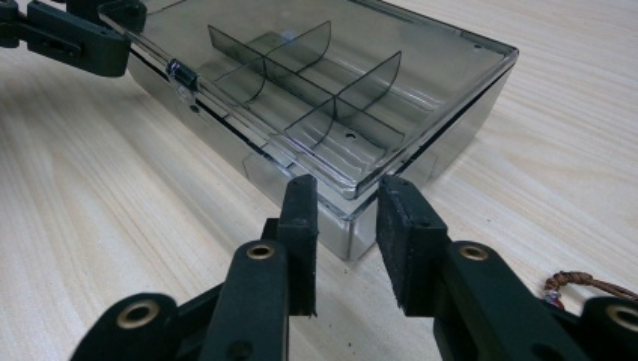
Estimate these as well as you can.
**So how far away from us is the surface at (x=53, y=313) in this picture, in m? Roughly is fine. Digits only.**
0.13

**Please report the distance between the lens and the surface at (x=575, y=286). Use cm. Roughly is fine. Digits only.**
13

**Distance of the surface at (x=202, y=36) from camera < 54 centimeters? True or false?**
true

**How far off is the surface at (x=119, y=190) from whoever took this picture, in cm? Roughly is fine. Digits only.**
17

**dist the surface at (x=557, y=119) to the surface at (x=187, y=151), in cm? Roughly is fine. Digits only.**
22

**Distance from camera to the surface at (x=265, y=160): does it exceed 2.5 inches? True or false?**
true

